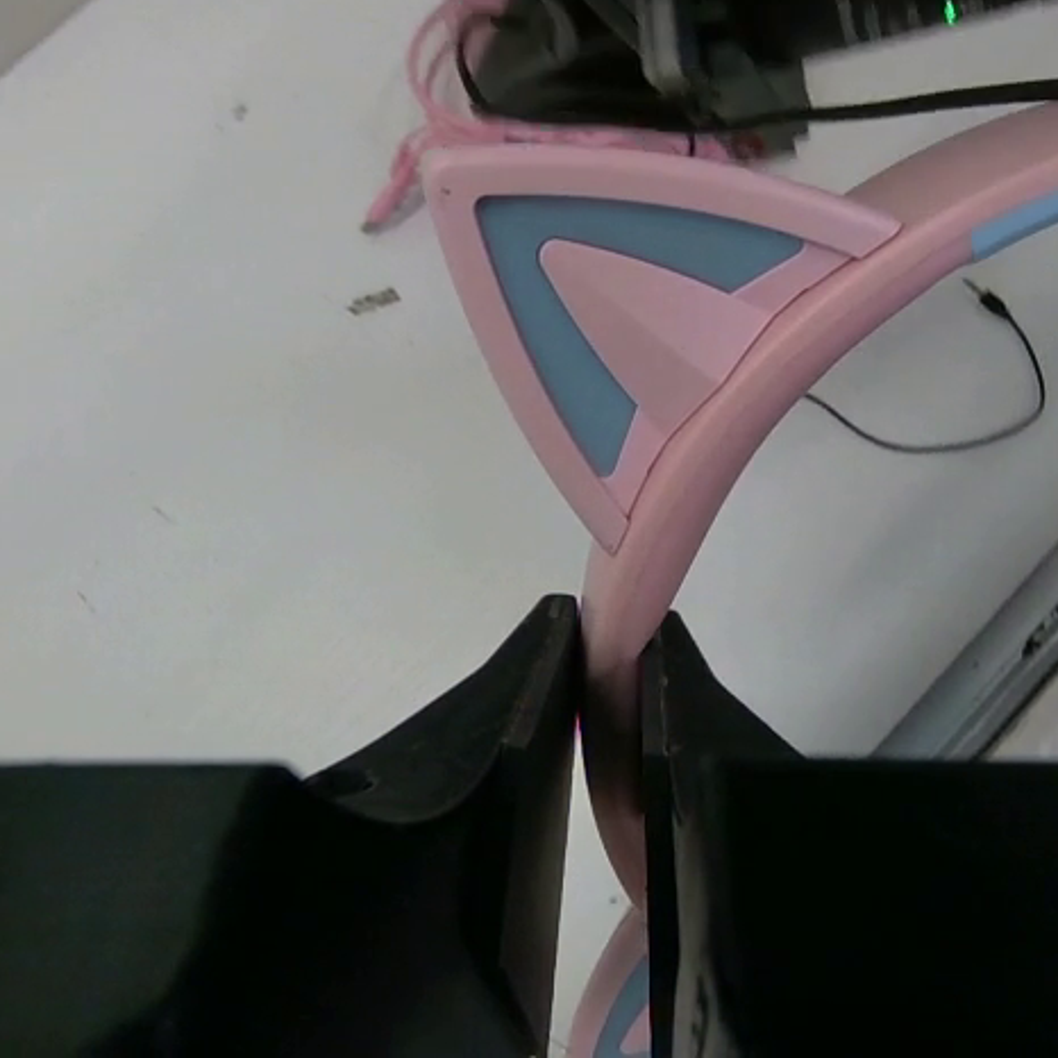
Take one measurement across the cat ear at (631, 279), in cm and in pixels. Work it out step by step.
Actual span ≈ 3.7 cm
Edges: (484, 149), (732, 369)
Span in pixels = √((732 - 484)² + (369 - 149)²) = 332 px
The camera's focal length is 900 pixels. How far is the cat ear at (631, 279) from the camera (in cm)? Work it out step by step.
Depth = focal length · actual span / span in pixels = 900 · 3.7 / 332 = 10.0 cm
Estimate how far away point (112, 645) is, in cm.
49.9
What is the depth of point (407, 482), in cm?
51.0
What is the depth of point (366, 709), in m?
0.484
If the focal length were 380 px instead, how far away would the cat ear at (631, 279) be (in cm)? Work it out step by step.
Depth = focal length · actual span / span in pixels = 380 · 3.7 / 332 = 4.2 cm
